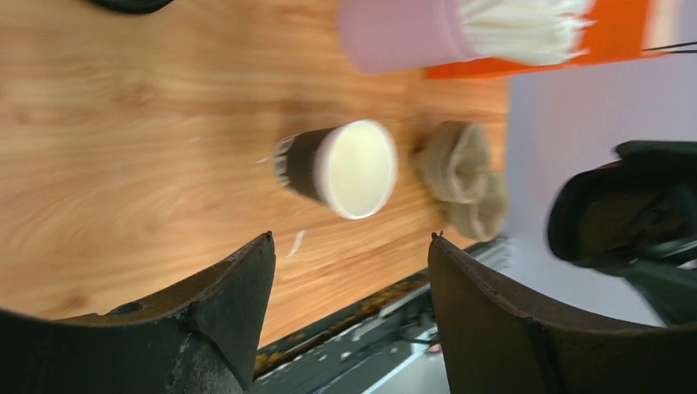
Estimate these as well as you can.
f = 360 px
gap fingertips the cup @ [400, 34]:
28.9 centimeters.
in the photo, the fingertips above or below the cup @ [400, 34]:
Below.
